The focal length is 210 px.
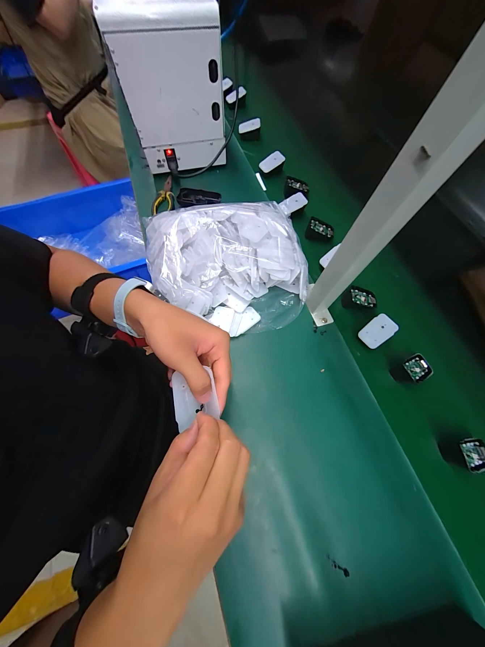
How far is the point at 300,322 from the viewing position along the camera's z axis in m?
0.447

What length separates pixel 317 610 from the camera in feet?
0.940

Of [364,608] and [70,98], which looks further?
[70,98]

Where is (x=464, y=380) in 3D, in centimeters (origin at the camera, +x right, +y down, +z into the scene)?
(44.3, 11.3, 42.5)

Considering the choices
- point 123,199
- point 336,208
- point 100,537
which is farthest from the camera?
point 336,208

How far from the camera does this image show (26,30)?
87.6 centimetres

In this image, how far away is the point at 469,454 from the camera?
1.141 ft

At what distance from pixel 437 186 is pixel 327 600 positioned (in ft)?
1.718

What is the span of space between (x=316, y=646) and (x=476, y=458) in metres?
0.357

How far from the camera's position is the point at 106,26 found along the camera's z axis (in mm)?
372

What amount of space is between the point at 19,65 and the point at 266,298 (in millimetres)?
2075

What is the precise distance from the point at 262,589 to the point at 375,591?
15.3 cm

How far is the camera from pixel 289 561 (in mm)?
307

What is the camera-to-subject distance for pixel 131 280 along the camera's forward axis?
10.23 inches

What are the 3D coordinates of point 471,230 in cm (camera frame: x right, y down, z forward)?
(59.3, -23.9, 55.0)

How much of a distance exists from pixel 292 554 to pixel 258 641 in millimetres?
100

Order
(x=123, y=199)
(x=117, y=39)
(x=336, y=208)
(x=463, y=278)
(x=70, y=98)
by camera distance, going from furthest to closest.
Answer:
(x=70, y=98), (x=336, y=208), (x=123, y=199), (x=463, y=278), (x=117, y=39)

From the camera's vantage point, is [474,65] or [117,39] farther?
[117,39]

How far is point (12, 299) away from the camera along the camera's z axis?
211 millimetres

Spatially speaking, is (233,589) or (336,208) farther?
(336,208)

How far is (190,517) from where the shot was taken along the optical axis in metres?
0.144

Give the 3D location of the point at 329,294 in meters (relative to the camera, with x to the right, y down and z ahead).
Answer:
(0.164, -0.055, 0.399)

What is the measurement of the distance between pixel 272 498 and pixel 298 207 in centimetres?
61.9
